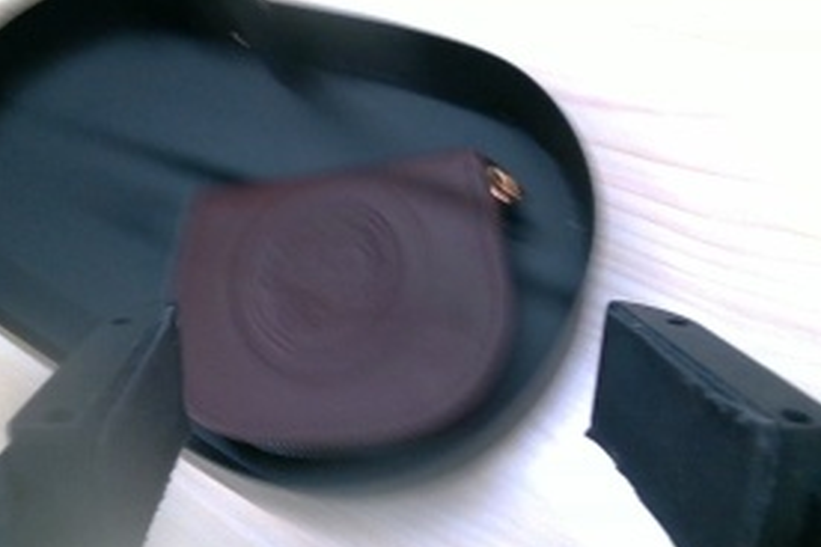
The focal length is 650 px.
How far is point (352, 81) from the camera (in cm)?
24.9
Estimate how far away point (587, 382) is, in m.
0.184
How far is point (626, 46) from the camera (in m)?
0.221
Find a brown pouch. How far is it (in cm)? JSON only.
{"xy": [343, 283], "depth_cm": 18.9}
